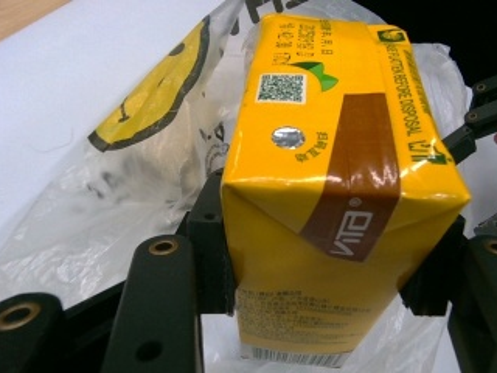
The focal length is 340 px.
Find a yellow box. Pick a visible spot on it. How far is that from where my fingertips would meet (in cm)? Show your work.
Where the fingertips would meet: at (305, 192), depth ≈ 11.2 cm
Yellow box: at (347, 195), depth ≈ 6.0 cm
Forward = object depth - fingertip depth = 6.0 - 11.2 = -5.2 cm
Right of the fingertips ≈ 0.3 cm
Down from the fingertips ≈ 0.0 cm
Total distance = √(forward² + right² + down²) = √((-5.2)² + 0.3² + 0.0²) = 5.2 cm
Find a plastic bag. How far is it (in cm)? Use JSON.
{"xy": [118, 201], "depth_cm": 18.3}
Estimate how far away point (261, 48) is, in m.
0.088
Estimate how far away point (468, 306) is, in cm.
7.1
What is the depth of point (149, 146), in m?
0.177
